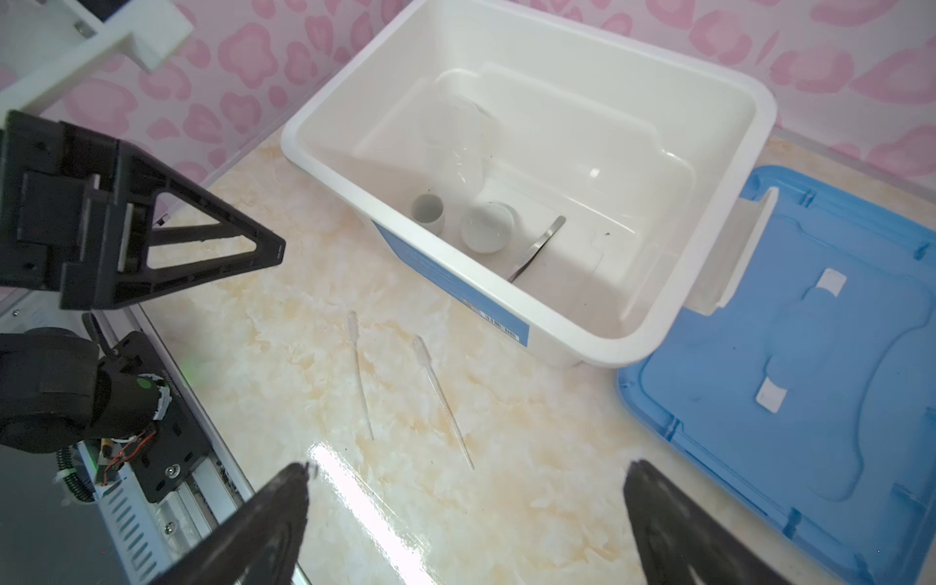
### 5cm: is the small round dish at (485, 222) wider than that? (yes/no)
yes

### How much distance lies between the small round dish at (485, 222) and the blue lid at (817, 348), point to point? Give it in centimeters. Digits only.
35.3

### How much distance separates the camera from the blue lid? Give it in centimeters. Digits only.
31.8

